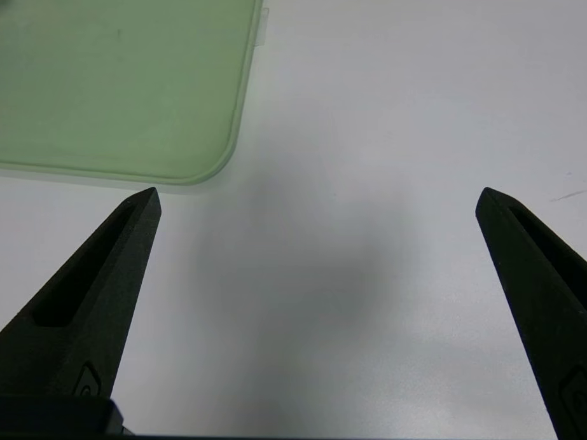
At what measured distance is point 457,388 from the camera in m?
0.220

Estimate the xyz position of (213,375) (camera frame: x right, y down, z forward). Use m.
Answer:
(-0.047, 0.090, 0.237)

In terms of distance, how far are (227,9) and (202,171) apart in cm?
12.2

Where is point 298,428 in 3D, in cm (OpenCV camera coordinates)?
(0.2, 11.4, 22.5)

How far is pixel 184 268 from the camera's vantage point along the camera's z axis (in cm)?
25.4

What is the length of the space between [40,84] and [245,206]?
0.188 metres

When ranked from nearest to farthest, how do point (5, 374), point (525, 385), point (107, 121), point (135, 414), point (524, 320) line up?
point (5, 374) → point (524, 320) → point (525, 385) → point (135, 414) → point (107, 121)

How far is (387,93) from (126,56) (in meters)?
0.188

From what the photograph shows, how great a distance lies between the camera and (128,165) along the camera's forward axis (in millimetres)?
274

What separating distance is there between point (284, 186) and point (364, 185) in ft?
0.160

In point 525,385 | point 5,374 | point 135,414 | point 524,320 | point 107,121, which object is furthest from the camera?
point 107,121

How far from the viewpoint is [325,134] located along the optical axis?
0.864 feet

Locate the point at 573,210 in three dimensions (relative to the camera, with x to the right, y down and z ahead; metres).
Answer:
(0.157, -0.006, 0.234)

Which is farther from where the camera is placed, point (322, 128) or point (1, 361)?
point (322, 128)

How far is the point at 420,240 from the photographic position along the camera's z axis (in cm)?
24.1

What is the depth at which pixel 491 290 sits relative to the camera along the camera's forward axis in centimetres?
22.9

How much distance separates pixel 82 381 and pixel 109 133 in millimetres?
247

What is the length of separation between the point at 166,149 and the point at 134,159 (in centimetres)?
2.4

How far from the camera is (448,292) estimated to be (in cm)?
23.2

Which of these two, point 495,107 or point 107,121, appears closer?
point 495,107

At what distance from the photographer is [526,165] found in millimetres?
243

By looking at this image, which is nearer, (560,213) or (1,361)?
(1,361)

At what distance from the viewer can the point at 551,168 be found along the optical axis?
0.241 meters
